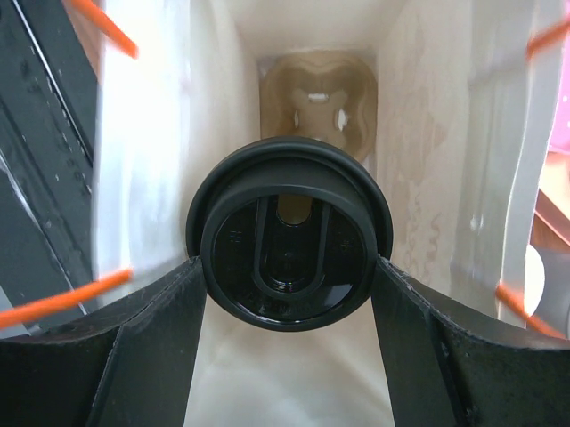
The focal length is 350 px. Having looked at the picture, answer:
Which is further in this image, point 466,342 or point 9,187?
point 9,187

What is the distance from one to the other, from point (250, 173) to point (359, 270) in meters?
0.058

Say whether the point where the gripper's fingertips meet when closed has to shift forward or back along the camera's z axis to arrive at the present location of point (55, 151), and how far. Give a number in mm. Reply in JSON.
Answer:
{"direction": "forward", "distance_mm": 163}

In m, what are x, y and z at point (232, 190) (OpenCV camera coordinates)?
(-0.022, -0.011, 0.131)

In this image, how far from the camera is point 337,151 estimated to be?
5.38 inches

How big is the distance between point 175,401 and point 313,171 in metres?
0.090

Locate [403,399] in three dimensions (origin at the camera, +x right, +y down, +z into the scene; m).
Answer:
(0.033, 0.055, 0.105)

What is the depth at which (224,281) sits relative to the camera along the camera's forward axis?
5.66 inches

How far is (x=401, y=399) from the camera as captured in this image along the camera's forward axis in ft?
0.350

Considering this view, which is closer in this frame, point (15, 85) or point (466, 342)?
point (466, 342)

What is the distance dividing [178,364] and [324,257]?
2.54 inches

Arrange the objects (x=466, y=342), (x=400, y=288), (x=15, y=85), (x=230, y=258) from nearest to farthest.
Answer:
(x=466, y=342)
(x=400, y=288)
(x=230, y=258)
(x=15, y=85)

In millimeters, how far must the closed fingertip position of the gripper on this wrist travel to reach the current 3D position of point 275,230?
17

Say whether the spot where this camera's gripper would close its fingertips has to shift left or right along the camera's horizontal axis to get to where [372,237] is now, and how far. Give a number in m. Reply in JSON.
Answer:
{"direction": "right", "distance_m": 0.032}

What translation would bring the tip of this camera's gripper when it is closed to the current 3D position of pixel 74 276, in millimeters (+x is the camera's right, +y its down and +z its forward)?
(-204, 36, 178)

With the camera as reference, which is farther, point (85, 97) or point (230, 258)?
point (85, 97)

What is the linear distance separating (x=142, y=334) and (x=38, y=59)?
1.084 ft

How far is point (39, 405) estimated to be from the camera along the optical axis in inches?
2.14

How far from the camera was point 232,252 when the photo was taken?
14.0 cm

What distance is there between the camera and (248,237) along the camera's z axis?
13.8cm

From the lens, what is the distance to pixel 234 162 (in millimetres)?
138

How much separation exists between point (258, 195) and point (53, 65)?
29.6 centimetres

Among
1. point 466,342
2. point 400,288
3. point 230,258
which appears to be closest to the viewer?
point 466,342

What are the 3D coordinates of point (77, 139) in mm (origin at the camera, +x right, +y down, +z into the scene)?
(-196, -73, 318)

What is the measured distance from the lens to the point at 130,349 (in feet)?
0.252

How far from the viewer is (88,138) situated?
320 millimetres

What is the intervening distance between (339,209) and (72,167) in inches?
11.56
